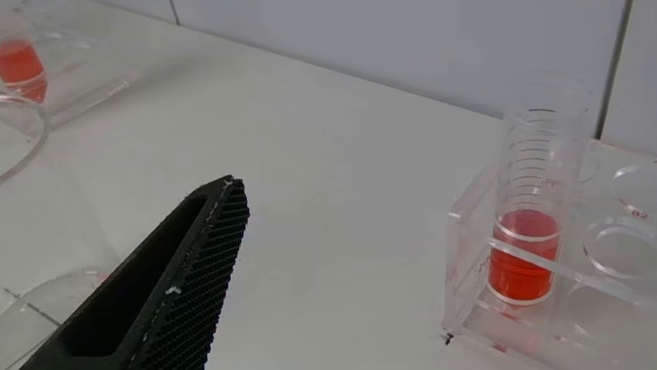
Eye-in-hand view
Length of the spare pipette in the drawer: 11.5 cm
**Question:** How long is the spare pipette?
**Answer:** 11.5 cm

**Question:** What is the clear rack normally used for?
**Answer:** Holding tubes upright

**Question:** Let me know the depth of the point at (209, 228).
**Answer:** 110 mm

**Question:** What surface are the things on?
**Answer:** A white tabletop

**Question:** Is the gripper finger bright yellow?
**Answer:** No, the gripper finger is black.

